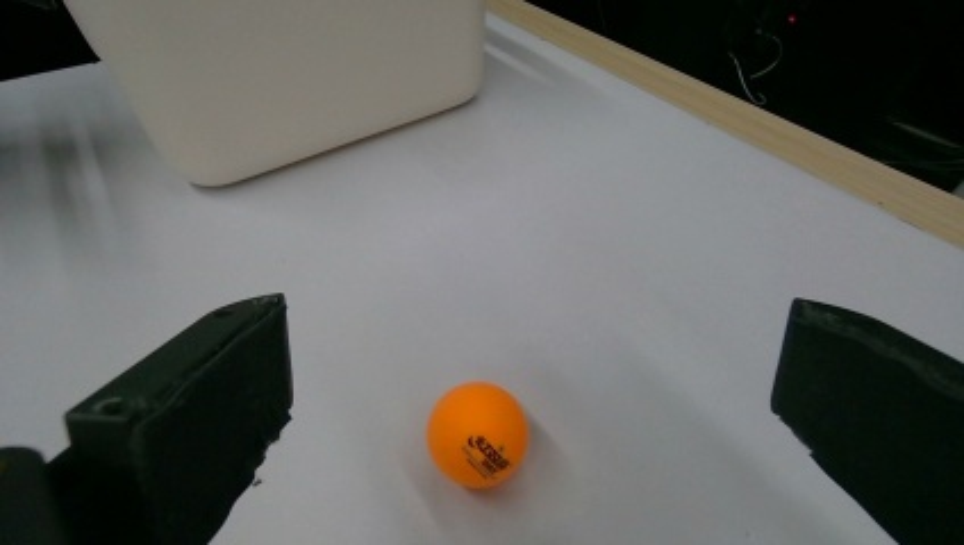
Q1. Width of the orange ball at pixel (476, 421) greater than 2 cm?
A1. yes

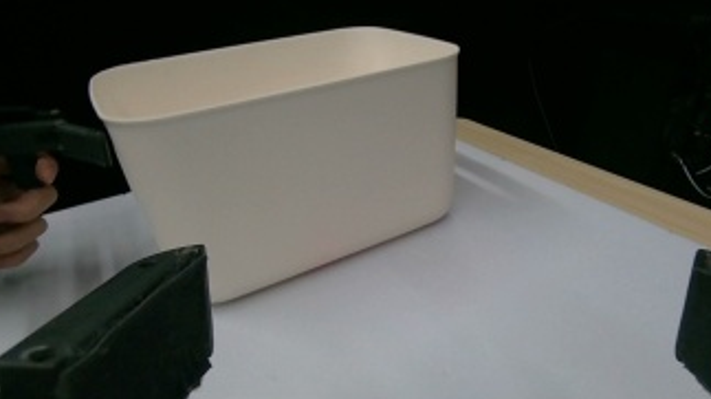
Q2. Width of the white plastic bin at pixel (285, 135) greater than 10 cm?
A2. yes

